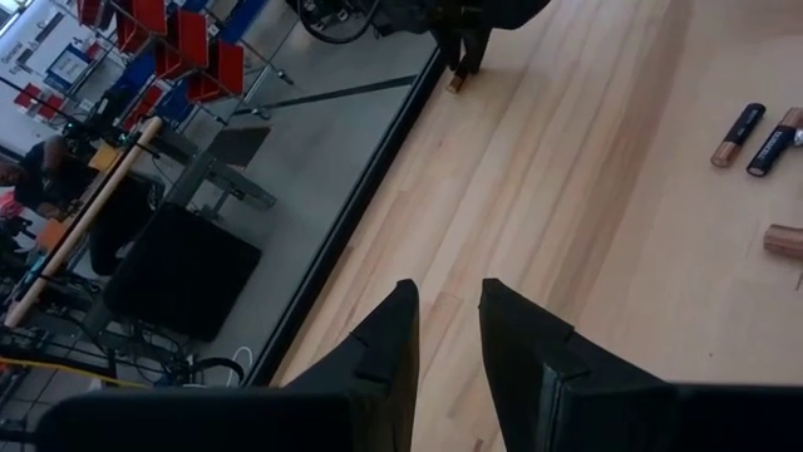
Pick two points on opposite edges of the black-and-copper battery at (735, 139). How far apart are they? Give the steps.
Actual size ≈ 4.4 cm
Endpoints: (718, 166), (759, 104)
Size in the image = √((759 - 718)² + (166 - 104)²) = 74 px
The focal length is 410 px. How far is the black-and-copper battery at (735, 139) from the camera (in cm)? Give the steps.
Distance = focal length × actual size / size in the image = 410 × 4.4 / 74 = 24.4 cm
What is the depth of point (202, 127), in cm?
437.0
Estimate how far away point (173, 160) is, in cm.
247.6
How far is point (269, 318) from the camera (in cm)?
203.6
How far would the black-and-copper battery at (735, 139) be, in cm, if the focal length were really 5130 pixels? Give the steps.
Distance = focal length × actual size / size in the image = 5130 × 4.4 / 74 = 305.0 cm
